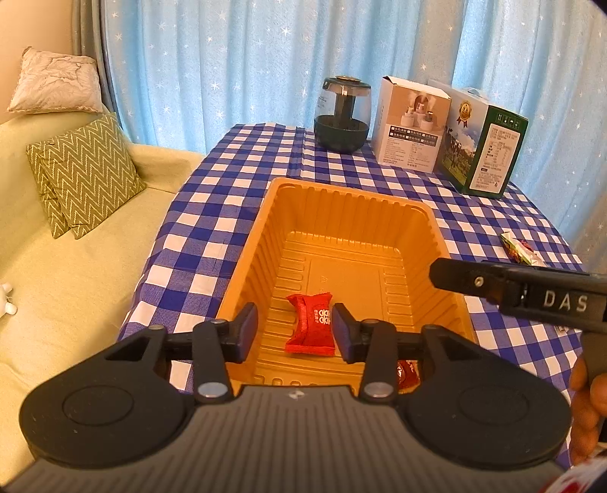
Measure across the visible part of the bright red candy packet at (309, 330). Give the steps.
True span ≈ 5.5 cm
Edges: (309, 295), (309, 354)
Span in the image = 354 - 295 = 59 px
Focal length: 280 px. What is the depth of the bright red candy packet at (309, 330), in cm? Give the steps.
Distance = focal length * true span / span in the image = 280 * 5.5 / 59 = 26.1 cm
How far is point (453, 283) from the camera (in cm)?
14.6
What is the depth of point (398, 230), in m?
0.360
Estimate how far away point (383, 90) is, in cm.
52.6
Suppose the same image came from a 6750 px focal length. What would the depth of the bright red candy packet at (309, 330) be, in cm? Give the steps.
Distance = focal length * true span / span in the image = 6750 * 5.5 / 59 = 629.2 cm
